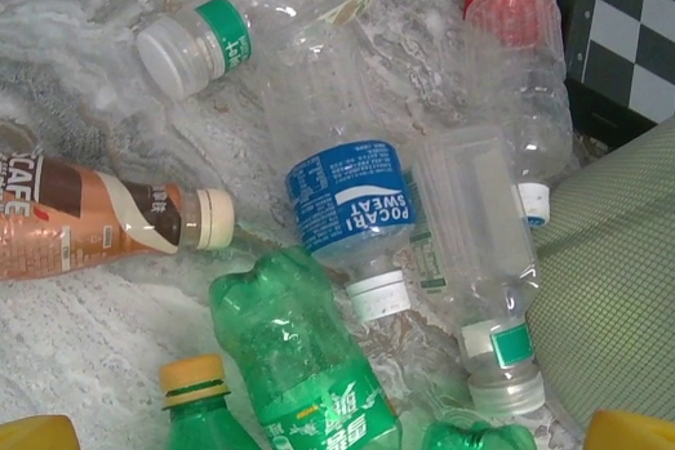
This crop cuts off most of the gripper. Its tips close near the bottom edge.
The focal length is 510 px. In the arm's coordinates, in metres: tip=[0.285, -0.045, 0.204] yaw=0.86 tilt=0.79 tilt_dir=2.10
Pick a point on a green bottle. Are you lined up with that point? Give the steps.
Green bottle: at (328, 419)
Spot straight below the gripper: (228, 418)
Offset right in the picture: about 0.041 m
Offset up in the picture: about 0.000 m
Picture right, in the arm's axes = (cos(yaw), sin(yaw)) = (cos(0.86), sin(0.86)) = (0.652, 0.758)
Picture up, in the arm's axes = (-sin(yaw), cos(yaw)) = (-0.758, 0.652)
Move = offset right * picture right + offset up * picture up = 0.041 * (0.652, 0.758) + 0.000 * (-0.758, 0.652) = (0.027, 0.031) m
Target = tip + move = (0.285, -0.045) + (0.027, 0.031) = (0.312, -0.014) m
Length of the move = sqrt(0.027^2 + 0.031^2) = 0.041 m
Lined up (within 0.02 m)? 0.041 >= 0.02, so no
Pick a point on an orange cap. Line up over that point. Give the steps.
Orange cap: at (199, 373)
Spot straight below the gripper: (228, 418)
Offset right in the picture: about -0.015 m
Offset up in the picture: about 0.020 m
Picture right, in the arm's axes = (cos(yaw), sin(yaw)) = (cos(0.86), sin(0.86)) = (0.652, 0.758)
Picture up, in the arm's axes = (-sin(yaw), cos(yaw)) = (-0.758, 0.652)
Move = offset right * picture right + offset up * picture up = -0.015 * (0.652, 0.758) + 0.020 * (-0.758, 0.652) = (-0.025, 0.002) m
Target = tip + move = (0.285, -0.045) + (-0.025, 0.002) = (0.260, -0.043) m
Length of the move = sqrt((-0.025)^2 + 0.002^2) = 0.025 m
Lined up before the move (within 0.02 m)? 0.025 >= 0.02, so no
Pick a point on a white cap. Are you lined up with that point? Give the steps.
White cap: at (382, 295)
Spot straight below the gripper: (228, 418)
Offset right in the picture: about 0.075 m
Offset up in the picture: about 0.060 m
Picture right, in the arm's axes = (cos(yaw), sin(yaw)) = (cos(0.86), sin(0.86)) = (0.652, 0.758)
Picture up, in the arm's axes = (-sin(yaw), cos(yaw)) = (-0.758, 0.652)
Move = offset right * picture right + offset up * picture up = 0.075 * (0.652, 0.758) + 0.060 * (-0.758, 0.652) = (0.003, 0.096) m
Target = tip + move = (0.285, -0.045) + (0.003, 0.096) = (0.288, 0.051) m
Length of the move = sqrt(0.003^2 + 0.096^2) = 0.096 m
Lined up (within 0.02 m)? 0.096 >= 0.02, so no
